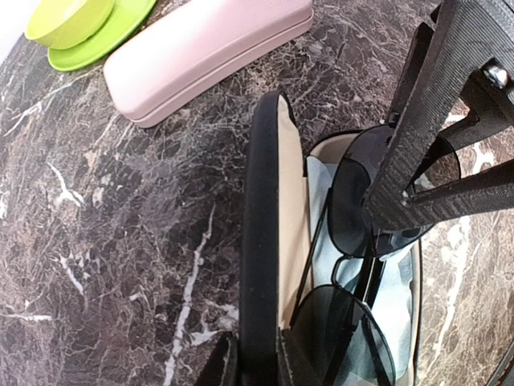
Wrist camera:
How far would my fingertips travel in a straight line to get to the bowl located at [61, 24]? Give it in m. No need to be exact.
0.28m.

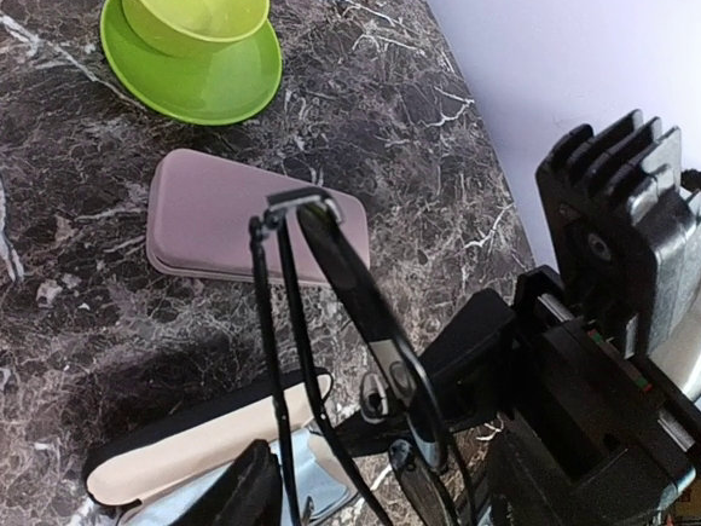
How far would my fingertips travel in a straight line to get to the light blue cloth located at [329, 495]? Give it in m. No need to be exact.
0.20m.

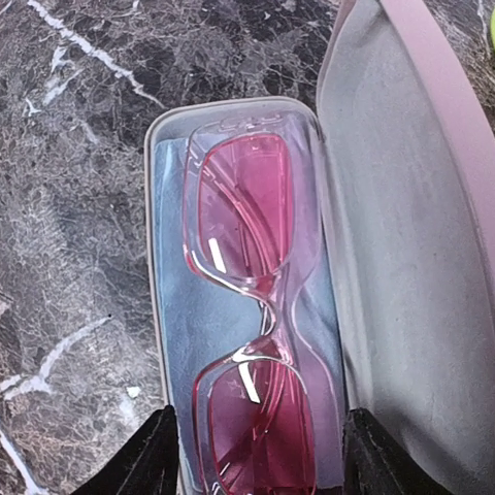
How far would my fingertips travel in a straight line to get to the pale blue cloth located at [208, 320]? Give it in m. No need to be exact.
0.04m.

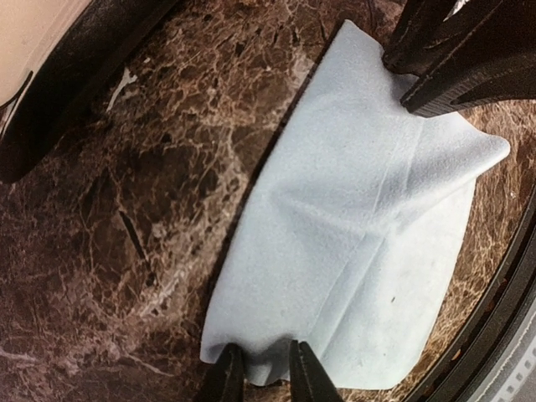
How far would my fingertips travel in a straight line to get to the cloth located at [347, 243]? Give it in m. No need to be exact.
0.05m.

